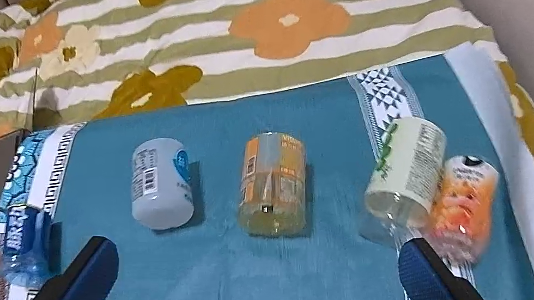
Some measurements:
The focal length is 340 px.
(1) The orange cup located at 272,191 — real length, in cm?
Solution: My estimate is 9.6 cm.
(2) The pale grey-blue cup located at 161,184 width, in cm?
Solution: Just about 5.7 cm.
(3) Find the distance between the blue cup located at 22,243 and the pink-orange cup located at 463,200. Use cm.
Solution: Straight line: 43.7 cm.
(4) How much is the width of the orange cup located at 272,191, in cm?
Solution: About 5.7 cm, judging by the image.
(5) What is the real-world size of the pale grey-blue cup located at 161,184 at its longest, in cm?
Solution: That's around 9.3 cm.
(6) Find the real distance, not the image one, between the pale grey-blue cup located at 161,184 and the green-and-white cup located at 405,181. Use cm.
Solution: Around 21.4 cm, point to point.
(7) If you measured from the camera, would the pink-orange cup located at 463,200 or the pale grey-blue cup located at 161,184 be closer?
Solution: The closer one is the pink-orange cup.
